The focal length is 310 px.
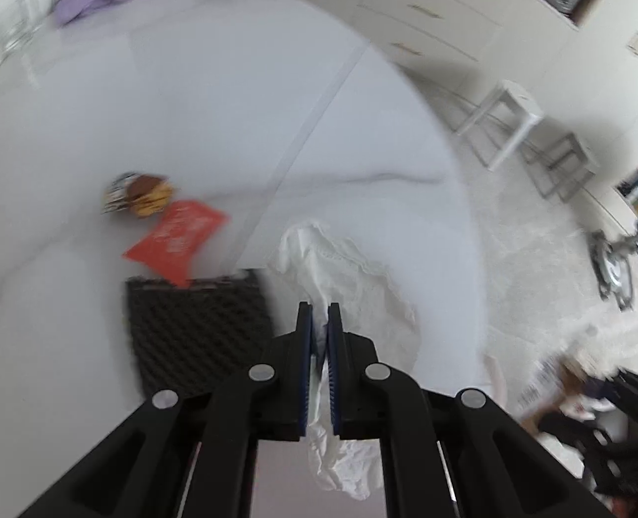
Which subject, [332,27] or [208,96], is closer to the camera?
[208,96]

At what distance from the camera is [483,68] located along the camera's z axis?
138.6 centimetres

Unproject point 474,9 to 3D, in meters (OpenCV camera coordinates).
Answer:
(0.865, -1.348, 1.079)

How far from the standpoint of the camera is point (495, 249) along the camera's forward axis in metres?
1.268

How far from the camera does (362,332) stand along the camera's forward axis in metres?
0.130

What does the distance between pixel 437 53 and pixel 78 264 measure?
197.8cm

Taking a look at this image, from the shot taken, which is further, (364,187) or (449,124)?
(449,124)

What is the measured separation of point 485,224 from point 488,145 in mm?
630

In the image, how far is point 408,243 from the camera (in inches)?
10.82

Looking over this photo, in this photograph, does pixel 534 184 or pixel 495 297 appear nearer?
pixel 495 297

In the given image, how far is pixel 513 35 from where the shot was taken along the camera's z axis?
1103mm

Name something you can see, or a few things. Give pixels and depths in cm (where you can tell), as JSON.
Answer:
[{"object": "brown snack packet", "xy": [139, 200], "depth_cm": 21.1}, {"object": "crumpled white tissue", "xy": [352, 267], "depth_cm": 13.1}, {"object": "red wrapper", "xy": [177, 239], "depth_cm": 20.4}, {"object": "white table", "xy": [174, 108], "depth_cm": 27.6}, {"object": "black foam net", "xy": [196, 326]}]

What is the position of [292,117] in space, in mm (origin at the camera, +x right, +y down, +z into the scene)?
(-29, -152, 301)

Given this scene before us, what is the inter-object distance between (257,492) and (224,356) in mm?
110

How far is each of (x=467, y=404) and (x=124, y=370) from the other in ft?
0.733

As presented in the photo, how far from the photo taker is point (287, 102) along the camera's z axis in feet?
1.014

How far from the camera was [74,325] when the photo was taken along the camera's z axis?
0.182m

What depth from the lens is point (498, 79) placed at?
1.398m
